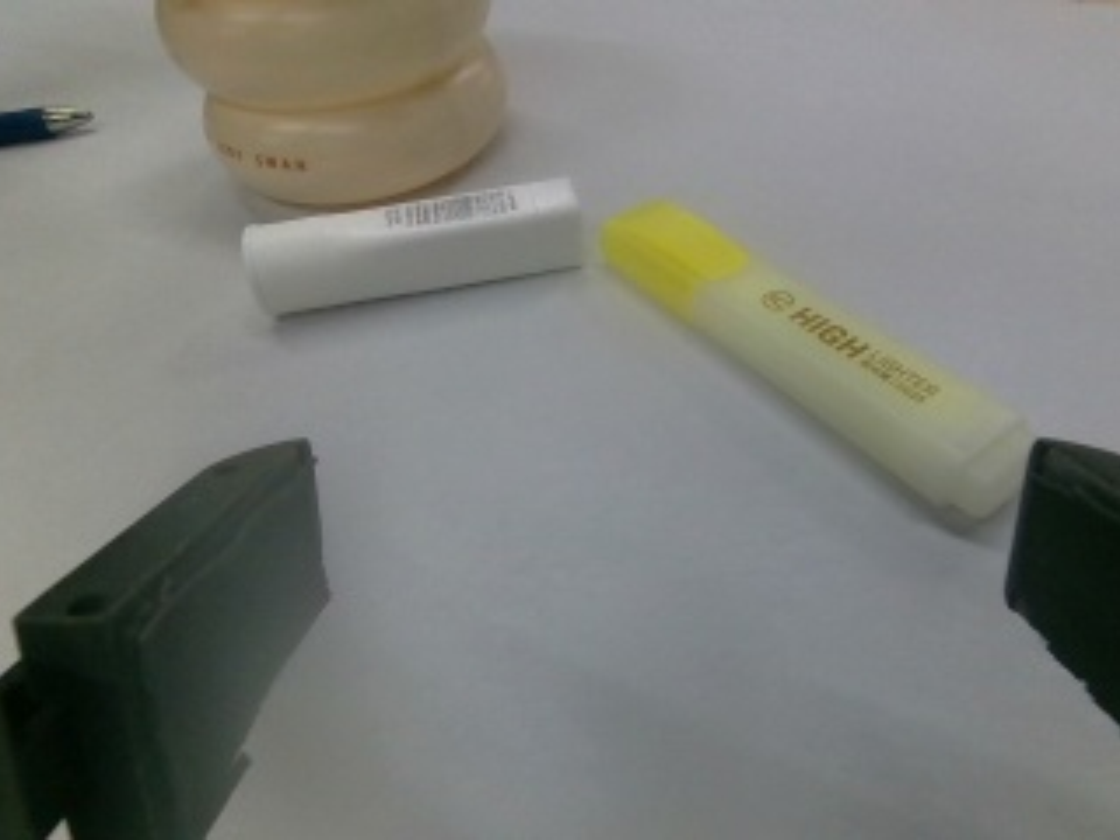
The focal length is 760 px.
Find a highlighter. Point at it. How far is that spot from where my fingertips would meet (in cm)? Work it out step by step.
Where the fingertips would meet: at (654, 463), depth ≈ 11.2 cm
Highlighter: at (943, 435), depth ≈ 14.3 cm
Ahead = object depth - fingertip depth = 14.3 - 11.2 = 3.1 cm
Right of the fingertips ≈ 5.7 cm
Down from the fingertips ≈ -0.3 cm
Distance = sqrt(ahead^2 + right^2 + down^2) = sqrt(3.1^2 + 5.7^2 + (-0.3)^2) = 6.5 cm
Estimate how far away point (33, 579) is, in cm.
15.4
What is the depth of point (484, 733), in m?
0.125
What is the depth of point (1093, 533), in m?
0.076
